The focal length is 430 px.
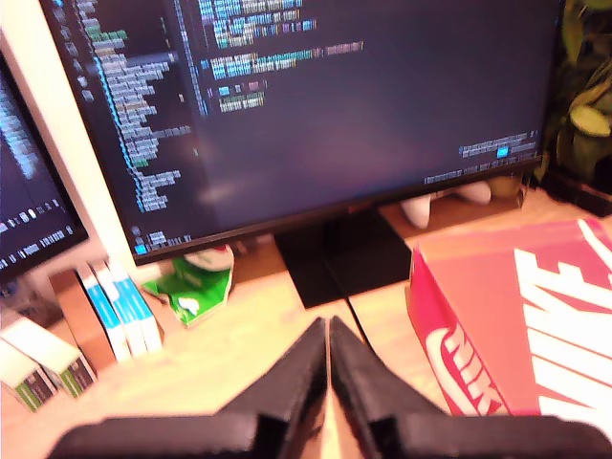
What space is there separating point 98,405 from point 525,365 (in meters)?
0.438

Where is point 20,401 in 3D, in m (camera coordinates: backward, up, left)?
(-0.470, -0.177, 0.321)

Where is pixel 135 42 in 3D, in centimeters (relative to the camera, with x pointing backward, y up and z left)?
(-40.1, 18.1, 16.7)

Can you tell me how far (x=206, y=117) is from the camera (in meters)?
0.449

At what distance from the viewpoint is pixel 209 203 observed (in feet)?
1.616

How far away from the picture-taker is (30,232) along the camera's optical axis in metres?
0.474

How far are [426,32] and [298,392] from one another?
1.589 ft

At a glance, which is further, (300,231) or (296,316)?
(300,231)

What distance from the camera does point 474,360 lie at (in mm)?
379

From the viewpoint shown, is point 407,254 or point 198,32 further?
point 407,254

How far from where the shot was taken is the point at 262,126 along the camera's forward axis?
0.470m

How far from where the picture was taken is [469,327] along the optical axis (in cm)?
39.1

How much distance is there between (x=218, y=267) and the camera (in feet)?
1.988

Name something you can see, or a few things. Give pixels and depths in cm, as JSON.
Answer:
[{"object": "red shoebox", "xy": [516, 324], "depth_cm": 39.0}, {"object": "main monitor", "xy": [325, 106], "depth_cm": 48.1}, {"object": "wooden tabletop", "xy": [239, 344], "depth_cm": 54.0}]

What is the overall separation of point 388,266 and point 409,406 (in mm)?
558

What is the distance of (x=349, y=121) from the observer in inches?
19.60

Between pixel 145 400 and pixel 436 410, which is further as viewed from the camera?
pixel 145 400

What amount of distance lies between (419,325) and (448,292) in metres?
0.095
